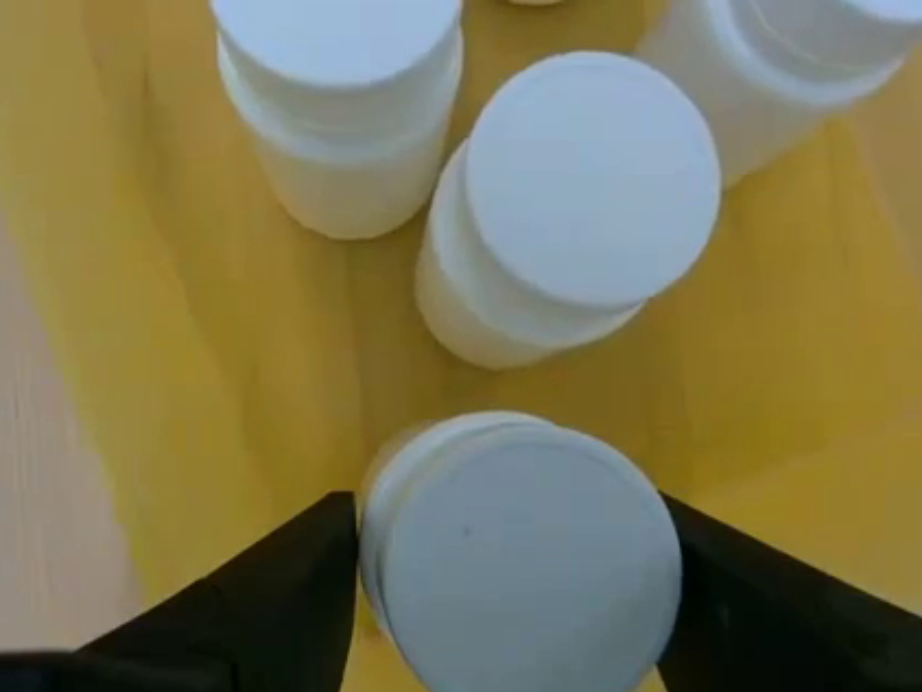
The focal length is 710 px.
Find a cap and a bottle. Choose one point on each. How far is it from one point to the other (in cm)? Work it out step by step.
Cap: at (593, 173), depth ≈ 9.6 cm
Bottle: at (339, 68), depth ≈ 9.4 cm
Gap across the image ≈ 3.7 cm
Depth gap = 9.6 - 9.4 = 0.2 cm
Distance = √(gap across the image² + depth gap²) = √(3.7² + 0.2²) = 3.7 cm
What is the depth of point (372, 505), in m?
0.101
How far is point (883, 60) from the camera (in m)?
0.111
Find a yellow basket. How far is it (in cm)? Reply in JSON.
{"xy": [864, 389], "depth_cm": 17.5}
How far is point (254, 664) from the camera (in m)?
0.063
